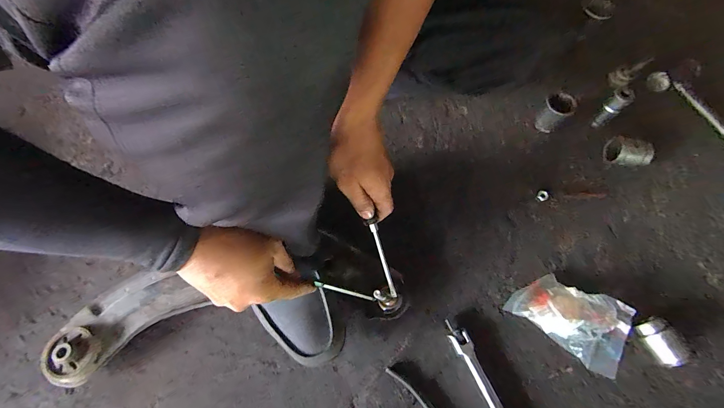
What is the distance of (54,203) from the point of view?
0.797ft

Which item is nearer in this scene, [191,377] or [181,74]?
[181,74]

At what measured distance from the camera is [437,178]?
0.62m

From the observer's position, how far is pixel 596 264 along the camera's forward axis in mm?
540

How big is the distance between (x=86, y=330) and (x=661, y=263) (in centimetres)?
91.7

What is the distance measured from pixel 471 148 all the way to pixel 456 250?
0.707 ft

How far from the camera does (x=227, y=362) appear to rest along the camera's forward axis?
486mm

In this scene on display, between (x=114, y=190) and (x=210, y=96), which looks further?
(x=114, y=190)

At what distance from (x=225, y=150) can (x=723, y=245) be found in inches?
31.00

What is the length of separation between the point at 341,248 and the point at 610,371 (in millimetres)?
430

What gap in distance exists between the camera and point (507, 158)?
2.048ft

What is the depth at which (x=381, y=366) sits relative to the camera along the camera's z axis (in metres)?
0.48

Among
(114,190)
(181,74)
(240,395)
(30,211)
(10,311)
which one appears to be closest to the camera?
(181,74)

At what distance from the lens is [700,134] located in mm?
676

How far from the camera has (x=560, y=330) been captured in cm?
48.2

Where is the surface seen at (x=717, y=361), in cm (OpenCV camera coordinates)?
(49.5, 21.9, 45.1)

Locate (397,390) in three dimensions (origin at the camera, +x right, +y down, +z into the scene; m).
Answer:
(0.051, 0.267, 0.463)

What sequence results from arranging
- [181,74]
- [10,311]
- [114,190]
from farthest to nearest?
[10,311] > [114,190] > [181,74]

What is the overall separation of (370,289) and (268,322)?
159 mm

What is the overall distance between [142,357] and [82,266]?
20.7 cm

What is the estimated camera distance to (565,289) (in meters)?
0.50

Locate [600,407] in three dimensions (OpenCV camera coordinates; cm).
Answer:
(34.0, 28.9, 46.1)

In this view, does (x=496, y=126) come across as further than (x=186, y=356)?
Yes
